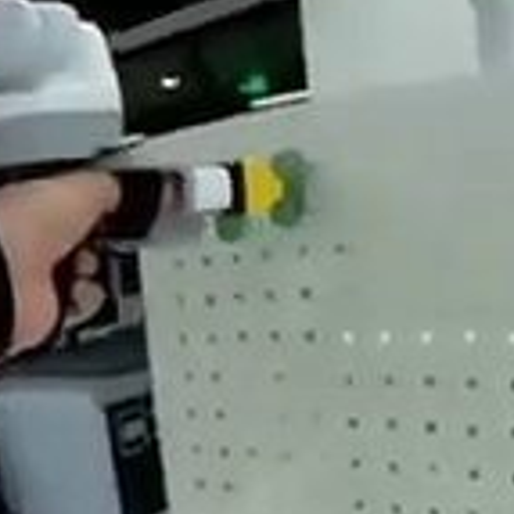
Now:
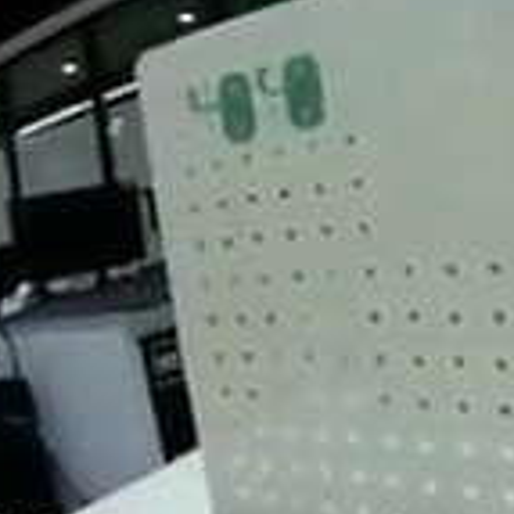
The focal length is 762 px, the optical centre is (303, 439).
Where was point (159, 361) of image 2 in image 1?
[126, 428]
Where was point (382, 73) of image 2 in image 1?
[371, 185]
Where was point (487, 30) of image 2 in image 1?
[475, 149]
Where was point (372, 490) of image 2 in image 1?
out of view
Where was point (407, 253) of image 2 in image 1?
[385, 359]
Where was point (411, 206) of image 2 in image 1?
[392, 317]
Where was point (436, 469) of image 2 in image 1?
out of view
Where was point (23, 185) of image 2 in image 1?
out of view
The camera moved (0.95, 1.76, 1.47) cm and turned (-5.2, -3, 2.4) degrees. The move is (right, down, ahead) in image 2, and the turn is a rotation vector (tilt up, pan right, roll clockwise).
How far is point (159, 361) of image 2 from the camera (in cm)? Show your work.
Same point in image 1: (126, 428)
Lens distortion: small
Without the rotation = (126, 428) rotated by (5.2, 3, -2.4) degrees = (165, 366)
Shift in x = 165 − 159 = 6 px, too small to triangulate
Depth by eye ≈ 238.1 cm
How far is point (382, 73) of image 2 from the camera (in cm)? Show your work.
Same point in image 1: (371, 185)
Lens distortion: too large to triangulate
Depth by eye ≈ 37.7 cm
